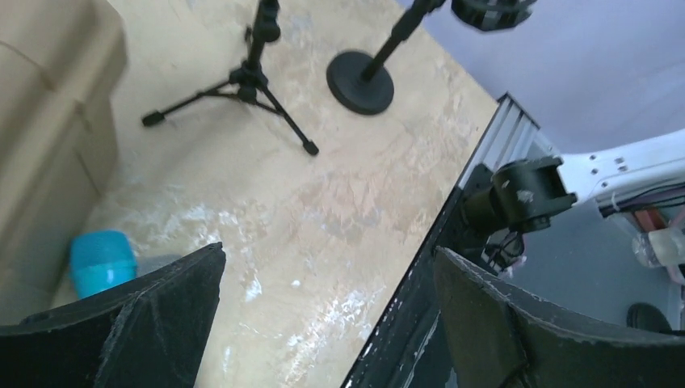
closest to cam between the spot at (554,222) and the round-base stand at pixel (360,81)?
Going with the round-base stand at pixel (360,81).

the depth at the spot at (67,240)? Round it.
The depth is 0.28m.

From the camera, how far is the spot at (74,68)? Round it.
I'd say 0.18m.

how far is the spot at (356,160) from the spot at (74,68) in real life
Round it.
Looks like 0.34m.

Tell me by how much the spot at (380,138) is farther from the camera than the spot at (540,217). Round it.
Around 0.11m, I think.

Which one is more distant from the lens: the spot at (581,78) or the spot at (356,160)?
The spot at (581,78) is further away.

